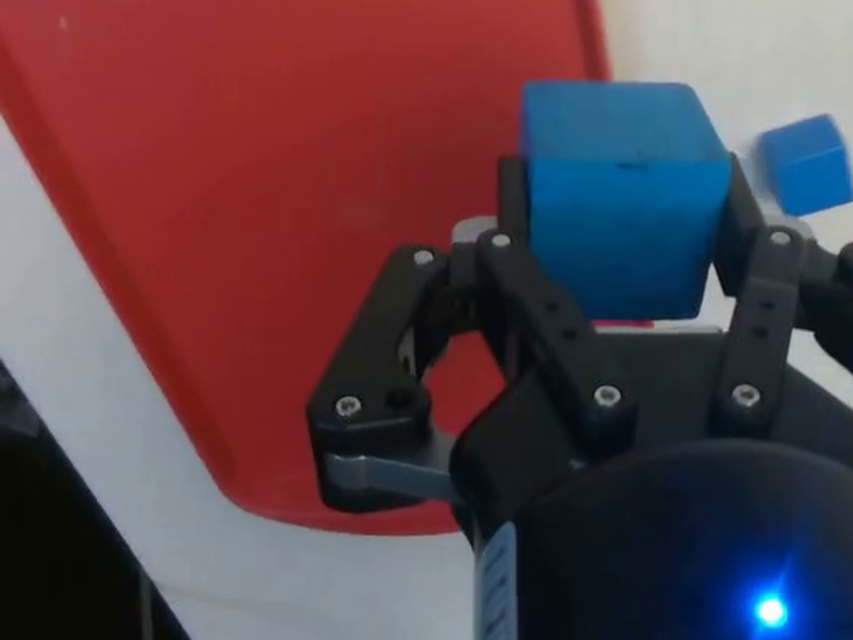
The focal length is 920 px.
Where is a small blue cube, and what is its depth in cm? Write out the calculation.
Pixel: (806, 153)
Edge pixels: (796, 123), (821, 209)
Size in pixels = √((821 - 796)² + (209 - 123)²) = 90 px
Actual size ≈ 3.8 cm
Depth = focal length × actual size / size in pixels = 920 × 3.8 / 90 = 38.8 cm
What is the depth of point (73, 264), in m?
0.463
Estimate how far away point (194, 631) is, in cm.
64.9
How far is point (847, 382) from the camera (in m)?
0.483
